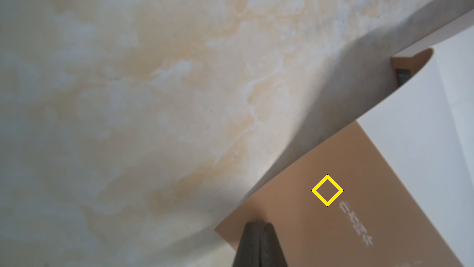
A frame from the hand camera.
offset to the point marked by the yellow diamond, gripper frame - right: 1.4 inches, up: 0.9 inches, back: 0.1 inches
